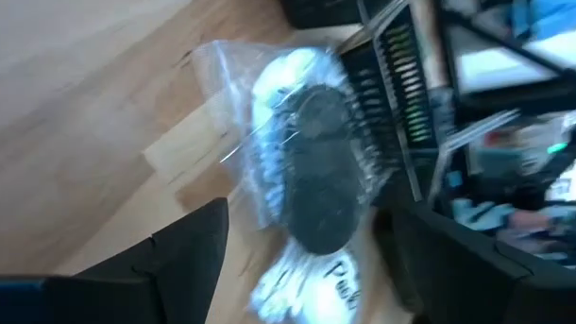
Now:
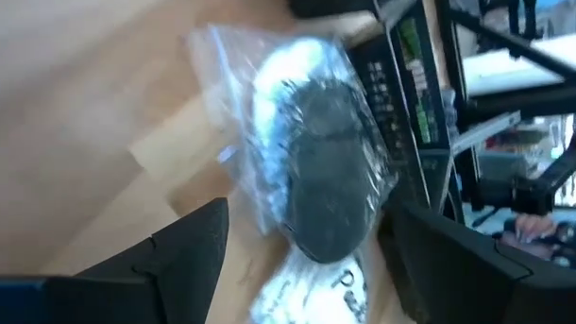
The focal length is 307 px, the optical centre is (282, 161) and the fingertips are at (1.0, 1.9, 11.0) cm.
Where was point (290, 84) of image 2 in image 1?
[285, 91]
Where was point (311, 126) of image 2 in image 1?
[305, 129]
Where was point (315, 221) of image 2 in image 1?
[310, 216]
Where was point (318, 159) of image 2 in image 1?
[312, 158]
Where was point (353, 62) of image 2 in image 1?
[345, 68]
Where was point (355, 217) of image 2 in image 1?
[347, 212]
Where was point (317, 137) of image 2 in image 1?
[311, 139]
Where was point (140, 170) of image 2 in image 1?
[151, 171]
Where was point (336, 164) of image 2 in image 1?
[329, 163]
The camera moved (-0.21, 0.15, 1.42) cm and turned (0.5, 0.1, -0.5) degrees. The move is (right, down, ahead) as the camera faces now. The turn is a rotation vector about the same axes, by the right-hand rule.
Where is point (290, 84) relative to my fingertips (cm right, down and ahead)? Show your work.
Same point in image 1: (285, 91)
Lens distortion: small
Corrected for the turn = (285, 91) rotated by (-0.5, -0.1, 0.5) degrees = (285, 94)
Disparity in y = 94 − 84 = 10 px
Pixels from centre = 94 − 161 = -67 px
Depth = (focal length × move down − pixels from centre × move ahead) ÷ disparity = (307 × 0.15 − (-67) × 1.42) ÷ 10 = (46.05 − (-95.14)) ÷ 10 = 141.19 ÷ 10 = 14.1 cm
Right of the camera = (x − centre x) × depth ÷ focal length = (290 − 282) × 14.1 ÷ 307 = 0.4 cm
Down from the camera = (y − centre y) × depth ÷ focal length = (84 − 161) × 14.1 ÷ 307 = -3.5 cm
From the fingertips = (right, down, depth) − fingertips = (0.4, -3.5, 14.1) − (1.0, 1.9, 11.0) = (-0.6, -5.4, 3.1) cm
Would closing now pinch that exact spot? no
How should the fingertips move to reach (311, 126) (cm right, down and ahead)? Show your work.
Same point in image 1: (305, 129)
Lens distortion: small
Corrected for the turn = (305, 129) rotated by (-0.5, -0.1, 0.5) degrees = (305, 132)
Disparity in x = 305 − 311 = -6 px, too small to triangulate
Depth ≈ 15.8 cm
Right of the camera = (x − centre x) × depth ÷ focal length = (311 − 282) × 15.8 ÷ 307 = 1.5 cm
Down from the camera = (y − centre y) × depth ÷ focal length = (126 − 161) × 15.8 ÷ 307 = -1.8 cm
From the fingertips = (right, down, depth) − fingertips = (1.5, -1.8, 15.8) − (1.0, 1.9, 11.0) = (0.5, -3.7, 4.8) cm
Would closing now pinch that exact spot? no
